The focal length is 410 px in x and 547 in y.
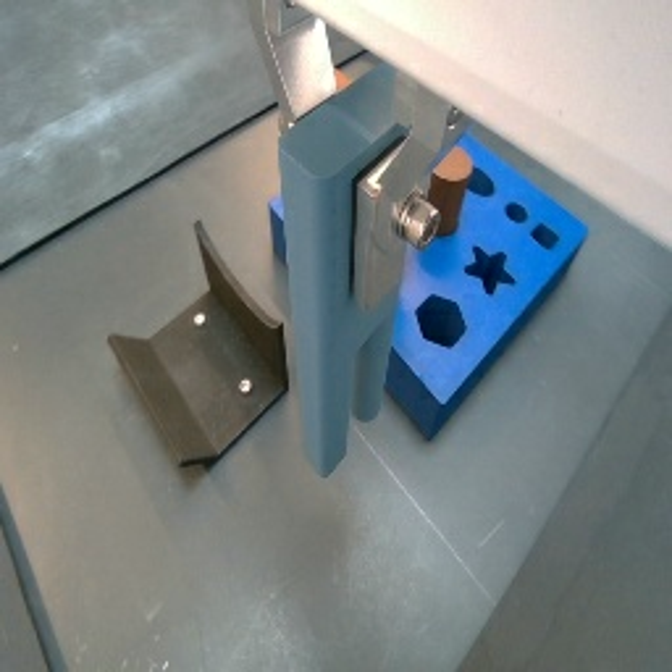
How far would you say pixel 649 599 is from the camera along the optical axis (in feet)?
0.788

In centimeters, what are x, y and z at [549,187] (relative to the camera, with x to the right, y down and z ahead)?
(27.6, -13.9, 50.6)

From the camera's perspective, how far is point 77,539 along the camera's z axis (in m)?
0.315

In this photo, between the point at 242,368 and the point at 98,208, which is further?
the point at 98,208

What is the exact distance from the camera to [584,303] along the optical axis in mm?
426

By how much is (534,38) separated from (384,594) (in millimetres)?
297

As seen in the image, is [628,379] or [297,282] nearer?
[297,282]

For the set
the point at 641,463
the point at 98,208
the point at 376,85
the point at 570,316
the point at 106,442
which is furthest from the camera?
the point at 98,208

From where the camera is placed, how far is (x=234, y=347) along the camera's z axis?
1.269 feet

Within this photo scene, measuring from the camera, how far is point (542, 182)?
512 mm

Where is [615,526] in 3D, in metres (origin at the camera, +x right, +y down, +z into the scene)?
(0.201, 0.100, 0.284)

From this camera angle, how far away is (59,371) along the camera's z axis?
382 millimetres

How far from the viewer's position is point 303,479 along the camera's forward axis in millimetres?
339

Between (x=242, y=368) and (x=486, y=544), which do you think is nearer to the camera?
(x=486, y=544)

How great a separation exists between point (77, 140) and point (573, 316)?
0.560 metres

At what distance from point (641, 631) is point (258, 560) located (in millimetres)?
244

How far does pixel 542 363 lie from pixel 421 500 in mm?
164

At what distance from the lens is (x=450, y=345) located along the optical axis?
1.239ft

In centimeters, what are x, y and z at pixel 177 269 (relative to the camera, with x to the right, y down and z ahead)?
(-16.3, -5.4, 44.0)

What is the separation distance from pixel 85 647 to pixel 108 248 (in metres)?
0.300

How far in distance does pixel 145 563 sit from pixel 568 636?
29.3 centimetres

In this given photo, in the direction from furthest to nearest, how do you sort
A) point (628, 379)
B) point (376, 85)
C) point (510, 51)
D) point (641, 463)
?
point (628, 379) > point (641, 463) > point (376, 85) > point (510, 51)

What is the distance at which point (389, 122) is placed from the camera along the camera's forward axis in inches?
4.65
